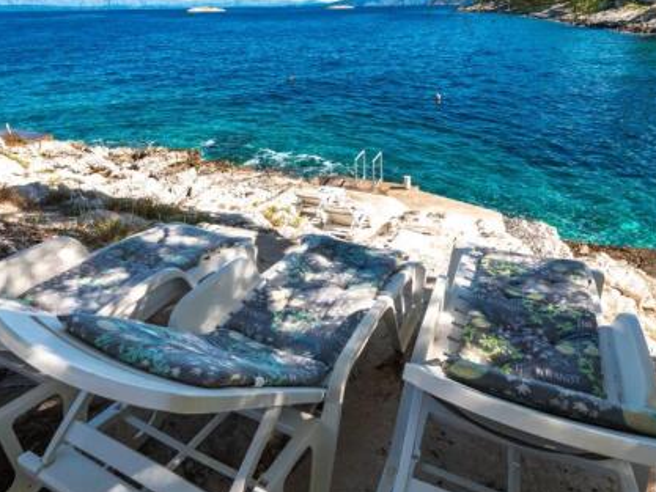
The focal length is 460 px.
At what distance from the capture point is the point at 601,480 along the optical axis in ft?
7.71

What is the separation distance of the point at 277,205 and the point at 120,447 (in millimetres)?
6535

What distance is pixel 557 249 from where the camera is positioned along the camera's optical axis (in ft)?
22.7

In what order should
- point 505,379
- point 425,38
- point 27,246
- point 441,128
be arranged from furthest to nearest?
point 425,38, point 441,128, point 27,246, point 505,379

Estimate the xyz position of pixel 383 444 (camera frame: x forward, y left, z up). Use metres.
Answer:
(2.55, -0.30, -1.08)

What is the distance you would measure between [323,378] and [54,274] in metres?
2.24

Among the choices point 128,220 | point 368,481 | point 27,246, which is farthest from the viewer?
point 128,220

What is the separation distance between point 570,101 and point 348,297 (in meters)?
22.0

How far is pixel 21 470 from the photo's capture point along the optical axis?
195cm

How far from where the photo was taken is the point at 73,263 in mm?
3419

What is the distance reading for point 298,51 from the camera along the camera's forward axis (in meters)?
44.8

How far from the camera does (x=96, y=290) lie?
9.96 feet

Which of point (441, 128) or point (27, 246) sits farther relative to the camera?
point (441, 128)

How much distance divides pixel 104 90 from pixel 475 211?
23539 millimetres

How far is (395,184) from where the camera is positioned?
10941mm

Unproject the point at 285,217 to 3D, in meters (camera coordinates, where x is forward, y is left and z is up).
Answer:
(7.27, 0.68, 0.46)

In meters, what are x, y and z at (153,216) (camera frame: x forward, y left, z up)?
(6.19, 2.38, 0.41)

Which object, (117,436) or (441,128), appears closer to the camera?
(117,436)

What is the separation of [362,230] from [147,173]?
585cm

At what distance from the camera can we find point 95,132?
17.1 meters

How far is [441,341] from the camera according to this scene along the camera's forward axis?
8.27ft

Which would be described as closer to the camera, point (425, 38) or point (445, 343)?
point (445, 343)

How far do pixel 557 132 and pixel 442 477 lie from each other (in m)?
17.2
